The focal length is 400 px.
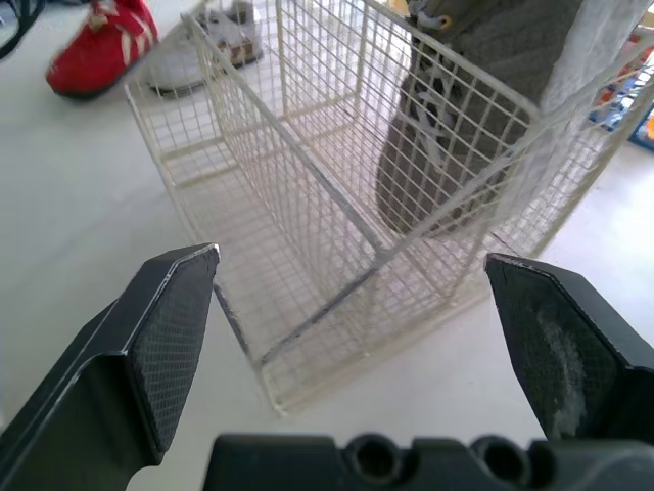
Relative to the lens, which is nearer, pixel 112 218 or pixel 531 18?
pixel 531 18

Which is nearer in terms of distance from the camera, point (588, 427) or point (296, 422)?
point (588, 427)

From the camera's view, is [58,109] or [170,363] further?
[58,109]

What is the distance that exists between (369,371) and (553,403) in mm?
211

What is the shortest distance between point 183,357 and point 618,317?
0.079m

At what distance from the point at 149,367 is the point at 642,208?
437mm

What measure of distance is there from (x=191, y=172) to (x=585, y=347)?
390mm

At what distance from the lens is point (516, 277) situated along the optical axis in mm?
88

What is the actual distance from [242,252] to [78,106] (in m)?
0.309

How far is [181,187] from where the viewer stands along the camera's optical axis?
15.27 inches

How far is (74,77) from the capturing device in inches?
17.26

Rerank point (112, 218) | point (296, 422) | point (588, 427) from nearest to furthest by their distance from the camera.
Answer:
point (588, 427), point (296, 422), point (112, 218)

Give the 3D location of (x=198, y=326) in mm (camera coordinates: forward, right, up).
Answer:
(88, -28, -19)

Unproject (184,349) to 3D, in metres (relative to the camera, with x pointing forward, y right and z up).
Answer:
(0.078, -0.028, -0.021)

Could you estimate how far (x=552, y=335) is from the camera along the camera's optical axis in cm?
7.3

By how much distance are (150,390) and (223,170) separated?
1.178 ft

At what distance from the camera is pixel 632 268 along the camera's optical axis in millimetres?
316

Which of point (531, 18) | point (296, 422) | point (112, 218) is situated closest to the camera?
point (531, 18)

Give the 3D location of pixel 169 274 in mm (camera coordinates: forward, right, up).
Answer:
(74, -29, -6)

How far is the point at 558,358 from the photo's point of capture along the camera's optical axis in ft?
0.234

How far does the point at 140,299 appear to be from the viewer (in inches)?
2.65

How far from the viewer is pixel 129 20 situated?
1.526ft

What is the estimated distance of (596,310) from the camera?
67 mm
